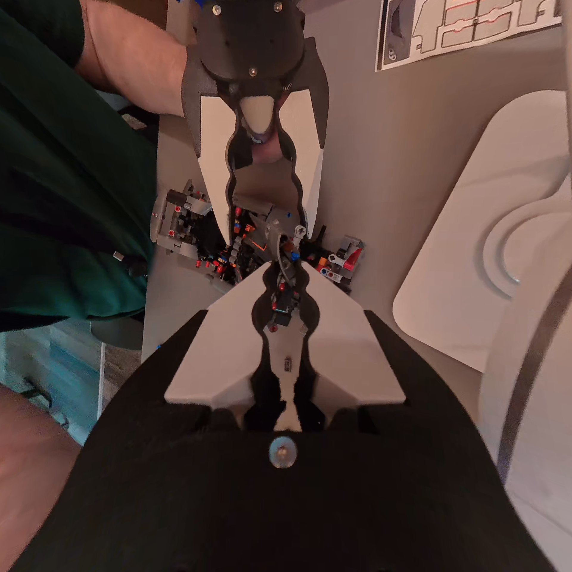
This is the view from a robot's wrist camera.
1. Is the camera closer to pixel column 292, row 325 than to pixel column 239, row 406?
no
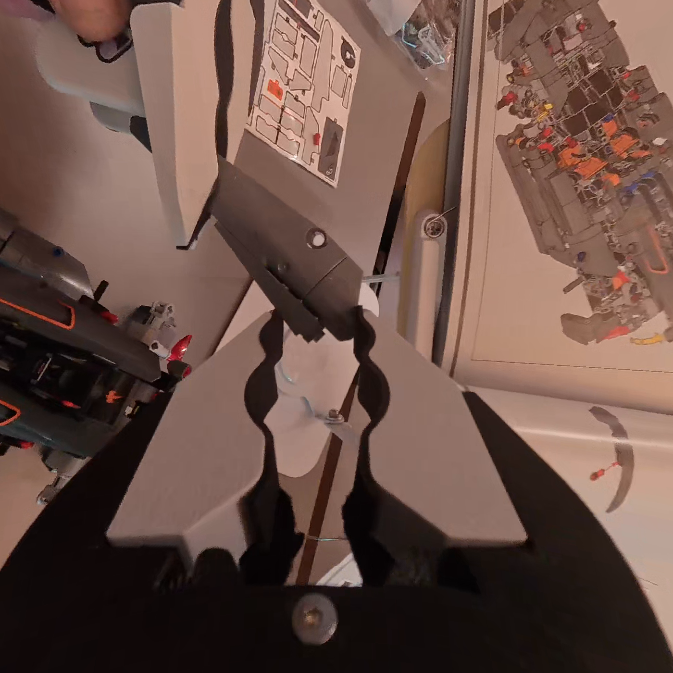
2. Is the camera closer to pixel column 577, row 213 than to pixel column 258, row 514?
no
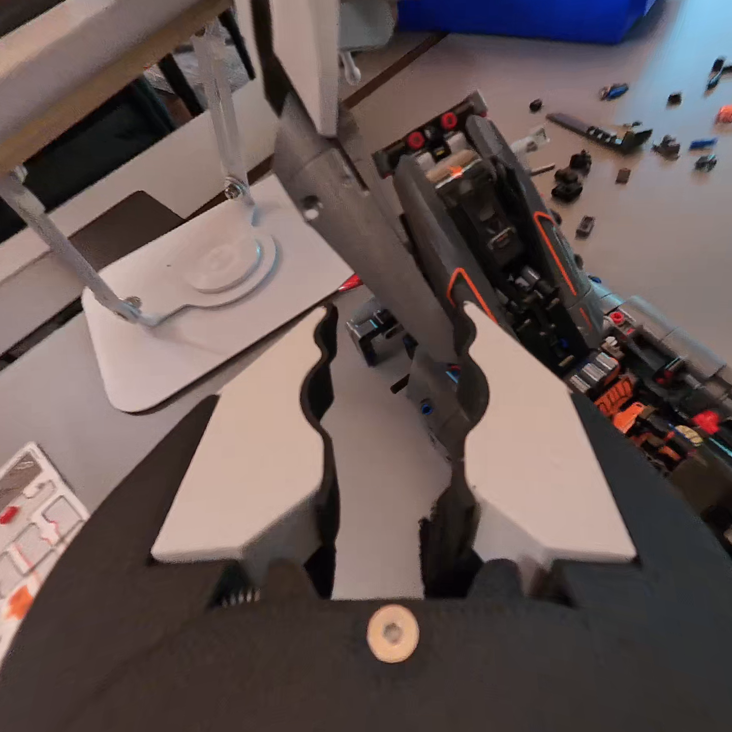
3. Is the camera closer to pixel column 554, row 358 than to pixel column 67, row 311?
yes
